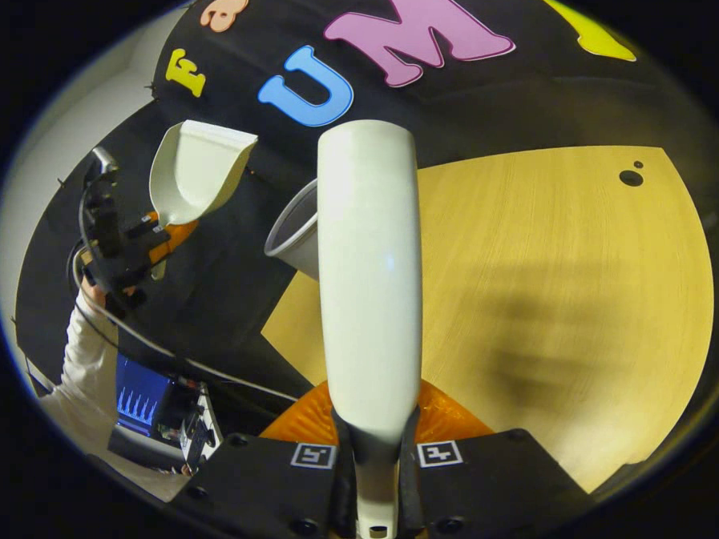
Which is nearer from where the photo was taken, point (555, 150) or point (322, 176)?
point (322, 176)

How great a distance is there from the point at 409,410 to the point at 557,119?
2.309 feet

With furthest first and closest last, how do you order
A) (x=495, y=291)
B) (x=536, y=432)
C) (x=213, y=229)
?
1. (x=213, y=229)
2. (x=495, y=291)
3. (x=536, y=432)

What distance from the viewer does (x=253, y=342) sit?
125.5 cm

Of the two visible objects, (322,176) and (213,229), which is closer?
(322,176)

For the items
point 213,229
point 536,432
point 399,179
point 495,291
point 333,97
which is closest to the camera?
point 399,179

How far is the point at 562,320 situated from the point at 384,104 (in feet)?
2.298

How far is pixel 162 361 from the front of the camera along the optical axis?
100.8 cm

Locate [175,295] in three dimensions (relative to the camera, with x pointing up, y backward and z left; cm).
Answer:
(-14.3, -104.8, 92.5)

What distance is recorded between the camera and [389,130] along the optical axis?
0.281 ft

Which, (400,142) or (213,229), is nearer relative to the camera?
(400,142)

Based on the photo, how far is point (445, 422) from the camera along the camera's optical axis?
8.3 cm

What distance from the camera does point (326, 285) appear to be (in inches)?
3.61

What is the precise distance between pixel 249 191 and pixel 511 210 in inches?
41.40

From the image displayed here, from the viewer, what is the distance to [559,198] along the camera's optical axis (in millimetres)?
387

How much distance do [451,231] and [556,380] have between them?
41.3cm

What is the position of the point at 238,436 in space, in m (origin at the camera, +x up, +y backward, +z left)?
(-0.065, -0.063, 0.042)

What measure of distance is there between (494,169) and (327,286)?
2.187 ft

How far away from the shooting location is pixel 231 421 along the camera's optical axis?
3.682 feet

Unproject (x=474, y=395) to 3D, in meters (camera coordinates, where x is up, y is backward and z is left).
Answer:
(-0.210, -0.311, -0.166)

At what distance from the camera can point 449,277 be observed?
476 mm

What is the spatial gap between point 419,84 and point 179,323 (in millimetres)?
1491

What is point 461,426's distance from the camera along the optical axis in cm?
7.9
